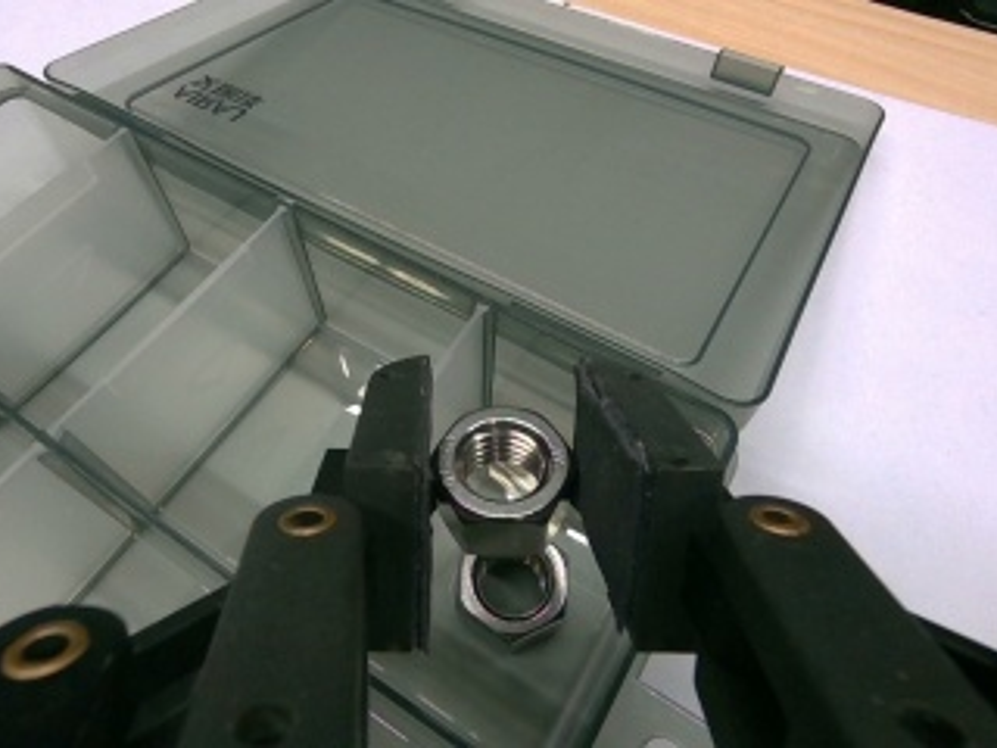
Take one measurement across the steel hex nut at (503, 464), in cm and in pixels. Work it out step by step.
Real size ~ 1.9 cm
Endpoints: (503, 409), (503, 556)
Apparent size = 556 - 409 = 147 px
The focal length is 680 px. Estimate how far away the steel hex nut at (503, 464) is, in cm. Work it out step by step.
Distance from the camera = focal length * real size / apparent size = 680 * 1.9 / 147 = 8.8 cm
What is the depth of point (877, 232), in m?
0.187
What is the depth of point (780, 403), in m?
0.159
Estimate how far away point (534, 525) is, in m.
0.086
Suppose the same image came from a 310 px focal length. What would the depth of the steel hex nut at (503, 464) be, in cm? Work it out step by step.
Distance from the camera = focal length * real size / apparent size = 310 * 1.9 / 147 = 4.0 cm
